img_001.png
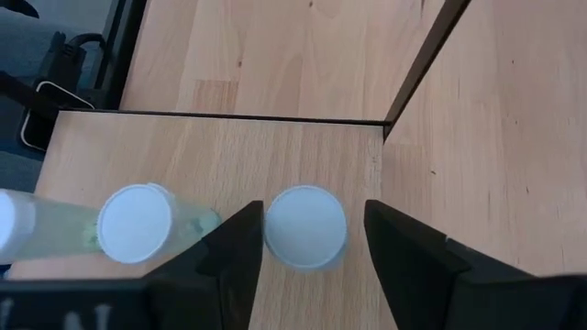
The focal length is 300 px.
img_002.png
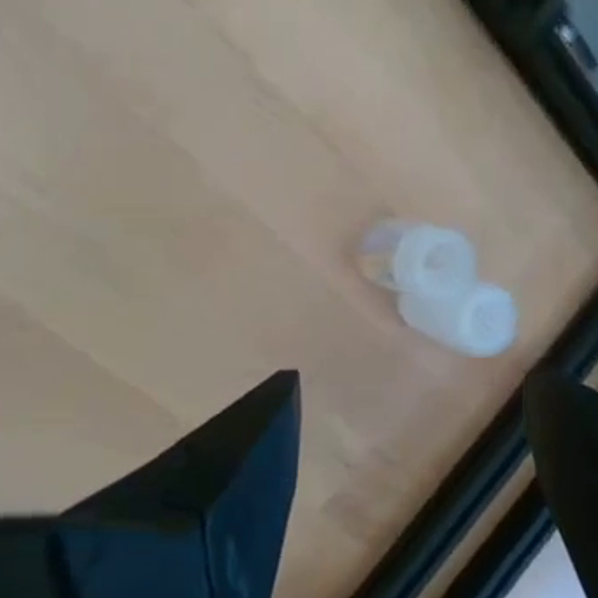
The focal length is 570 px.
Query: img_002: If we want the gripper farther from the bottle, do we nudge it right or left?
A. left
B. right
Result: A.
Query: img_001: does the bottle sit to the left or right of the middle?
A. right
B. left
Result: B.
